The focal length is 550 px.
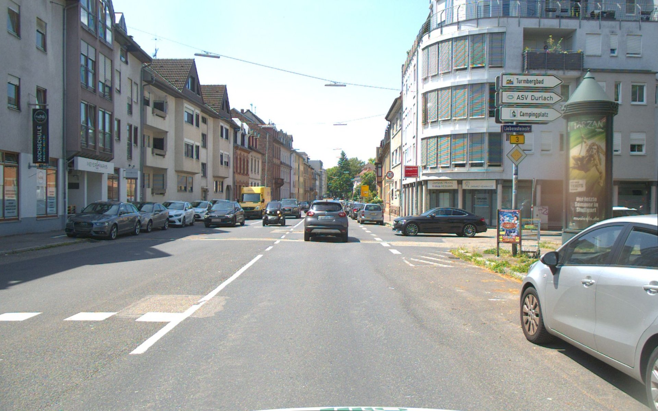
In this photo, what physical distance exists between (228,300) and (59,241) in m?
13.8

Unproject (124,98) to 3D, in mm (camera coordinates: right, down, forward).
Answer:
(-13245, -6229, 34851)

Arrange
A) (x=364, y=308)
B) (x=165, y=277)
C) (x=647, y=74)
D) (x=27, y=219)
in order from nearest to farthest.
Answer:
(x=364, y=308), (x=165, y=277), (x=27, y=219), (x=647, y=74)

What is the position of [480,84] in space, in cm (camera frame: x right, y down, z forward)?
(861, -659, 3248)

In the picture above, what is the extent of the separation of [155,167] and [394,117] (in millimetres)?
24185

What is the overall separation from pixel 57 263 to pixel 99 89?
18.0m

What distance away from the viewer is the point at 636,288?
14.1 ft

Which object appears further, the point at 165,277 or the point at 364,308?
the point at 165,277

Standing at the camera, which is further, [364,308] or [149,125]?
[149,125]

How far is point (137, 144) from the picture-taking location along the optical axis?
37878 millimetres

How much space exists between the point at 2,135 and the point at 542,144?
89.7ft

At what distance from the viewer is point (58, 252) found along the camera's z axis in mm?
15744

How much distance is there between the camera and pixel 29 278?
35.1 ft

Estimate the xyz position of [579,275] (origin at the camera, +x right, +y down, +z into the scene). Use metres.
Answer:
(2.33, 0.67, 5.26)

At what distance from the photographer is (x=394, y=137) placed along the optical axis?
5575cm

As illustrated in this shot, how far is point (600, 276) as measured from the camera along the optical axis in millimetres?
4900

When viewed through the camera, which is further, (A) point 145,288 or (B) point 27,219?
(B) point 27,219

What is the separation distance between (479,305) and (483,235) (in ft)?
61.7

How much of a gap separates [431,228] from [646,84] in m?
16.5

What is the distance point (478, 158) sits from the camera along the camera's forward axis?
3253cm

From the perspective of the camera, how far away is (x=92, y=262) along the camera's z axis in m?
13.5

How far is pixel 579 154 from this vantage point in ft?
57.1

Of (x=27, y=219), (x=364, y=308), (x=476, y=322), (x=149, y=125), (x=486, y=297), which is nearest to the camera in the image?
(x=476, y=322)
